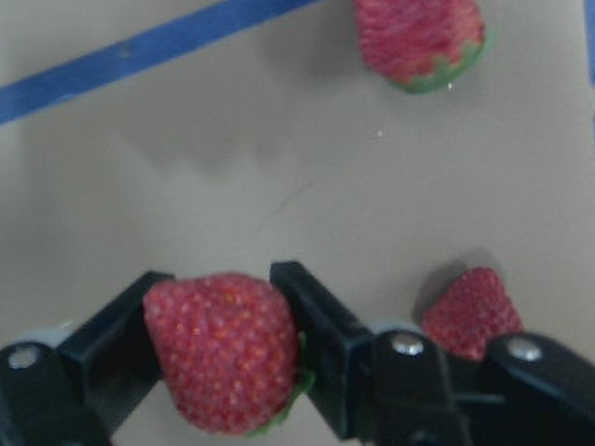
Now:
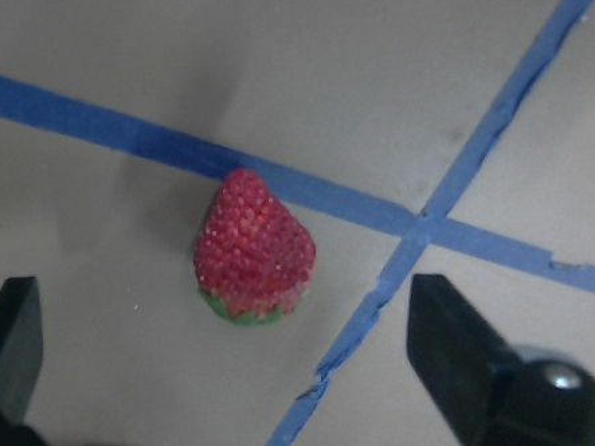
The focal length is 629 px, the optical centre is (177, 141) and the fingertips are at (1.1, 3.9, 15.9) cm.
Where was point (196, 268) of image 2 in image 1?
[382, 75]
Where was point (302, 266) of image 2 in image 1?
[470, 5]
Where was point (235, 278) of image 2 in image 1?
[417, 57]
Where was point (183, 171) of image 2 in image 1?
[321, 1]
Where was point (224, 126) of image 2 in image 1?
out of view
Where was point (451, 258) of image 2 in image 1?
out of view
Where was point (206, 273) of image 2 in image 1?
[392, 72]
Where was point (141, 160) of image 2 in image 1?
[287, 15]
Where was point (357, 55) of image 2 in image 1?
out of view
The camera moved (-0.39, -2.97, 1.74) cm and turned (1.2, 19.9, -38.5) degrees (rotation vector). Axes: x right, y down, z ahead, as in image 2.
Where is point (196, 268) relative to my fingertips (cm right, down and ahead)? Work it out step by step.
Match in image 1: (382, 75)
Lens distortion: small
Without the rotation = (382, 75) rotated by (-1.2, -19.9, 38.5) degrees = (164, 156)
Parallax in y = 156 - 268 = -112 px
Pixels from centre = 156 - 141 = 15 px
Depth = (focal length * move down - pixels from centre * move ahead) / parallax = (629 * (-2.97) - 15 * 1.74) / (-112) = (-1868.13 - 26.1) / (-112) = -1894.23 / (-112) = 16.9 cm
Right of the camera = (x - centre x) * depth / focal length = (196 - 177) * 16.9 / 629 = 0.5 cm
Down from the camera = (y - centre y) * depth / focal length = (268 - 141) * 16.9 / 629 = 3.4 cm
Offset = (right, down, depth) - fingertips = (0.5, 3.4, 16.9) - (1.1, 3.9, 15.9) = (-0.6, -0.5, 1.0) cm
Between the fingers? maybe
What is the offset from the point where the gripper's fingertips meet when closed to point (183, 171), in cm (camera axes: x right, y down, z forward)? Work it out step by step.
Match in image 1: (321, 1)
Lens distortion: small
Without the rotation = (321, 1) rotated by (-1.2, -19.9, 38.5) degrees = (165, 65)
Parallax in y = 65 - 171 = -106 px
Pixels from centre = 65 - 141 = -76 px
Depth = (focal length * move down - pixels from centre * move ahead) / parallax = (629 * (-2.97) - (-76) * 1.74) / (-106) = (-1868.13 - (-132.24)) / (-106) = -1735.89 / (-106) = 16.4 cm
Right of the camera = (x - centre x) * depth / focal length = (183 - 177) * 16.4 / 629 = 0.2 cm
Down from the camera = (y - centre y) * depth / focal length = (171 - 141) * 16.4 / 629 = 0.8 cm
Offset = (right, down, depth) - fingertips = (0.2, 0.8, 16.4) - (1.1, 3.9, 15.9) = (-0.9, -3.1, 0.5) cm
Between the fingers? no
